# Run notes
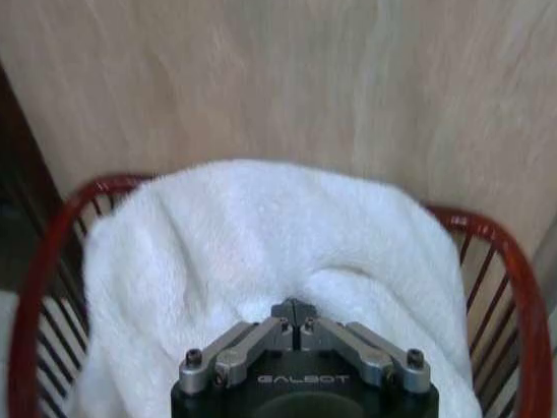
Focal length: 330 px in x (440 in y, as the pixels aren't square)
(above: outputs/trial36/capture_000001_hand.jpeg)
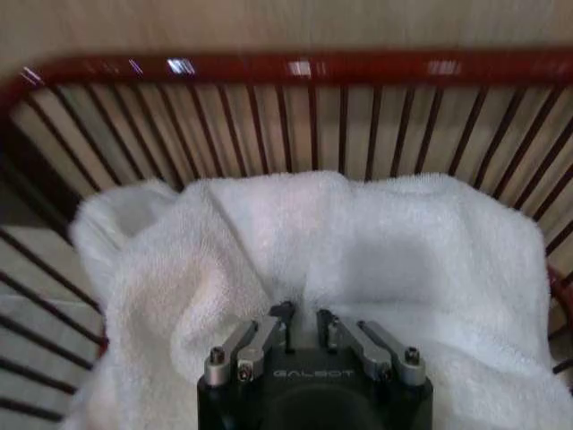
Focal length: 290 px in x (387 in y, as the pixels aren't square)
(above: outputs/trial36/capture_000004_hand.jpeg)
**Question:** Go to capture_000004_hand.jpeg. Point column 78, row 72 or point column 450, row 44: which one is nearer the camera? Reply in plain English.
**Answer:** Depth-wise, of point column 78, row 72 and point column 450, row 44, the nearer is point column 450, row 44.

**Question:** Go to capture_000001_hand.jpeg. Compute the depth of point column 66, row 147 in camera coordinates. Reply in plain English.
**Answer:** The image puts point column 66, row 147 at a depth of 12.6 inches.

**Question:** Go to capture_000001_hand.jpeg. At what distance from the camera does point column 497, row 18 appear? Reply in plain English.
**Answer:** Seen from the camera, point column 497, row 18 lies at a depth of 8.3 inches.

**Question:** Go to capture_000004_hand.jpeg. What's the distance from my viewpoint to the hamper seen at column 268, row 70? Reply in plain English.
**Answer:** In camera coordinates, the hamper seen at column 268, row 70 has a depth of 6.8 inches.

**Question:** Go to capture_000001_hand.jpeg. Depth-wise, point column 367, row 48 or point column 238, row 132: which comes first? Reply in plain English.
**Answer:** Of the two, point column 367, row 48 and point column 238, row 132, the one nearest the camera is point column 367, row 48.

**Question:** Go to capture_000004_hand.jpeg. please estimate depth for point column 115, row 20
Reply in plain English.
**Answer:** The z-distance from the camera to point column 115, row 20 is 6.6 inches.

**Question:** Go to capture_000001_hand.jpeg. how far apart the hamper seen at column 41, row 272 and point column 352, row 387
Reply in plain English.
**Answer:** Point column 352, row 387 lies at a distance from the hamper seen at column 41, row 272 of about 10.4 inches.

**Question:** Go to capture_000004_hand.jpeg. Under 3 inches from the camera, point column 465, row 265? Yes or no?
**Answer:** No

